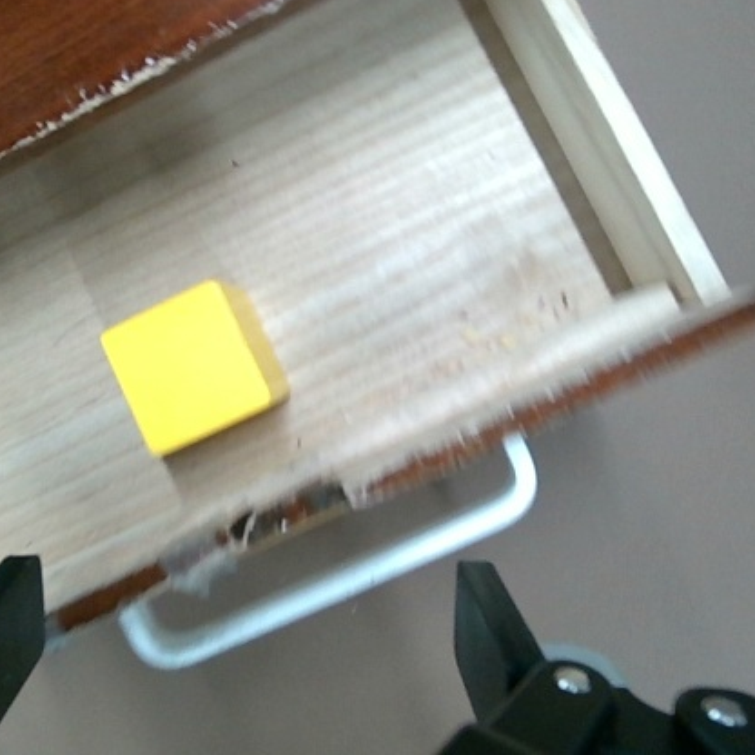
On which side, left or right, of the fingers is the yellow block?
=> left
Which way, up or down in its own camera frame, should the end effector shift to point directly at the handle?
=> down
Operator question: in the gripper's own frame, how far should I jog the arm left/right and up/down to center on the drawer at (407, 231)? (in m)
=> 0.055 to the right; 0.082 up
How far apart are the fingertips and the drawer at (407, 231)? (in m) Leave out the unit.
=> 0.168
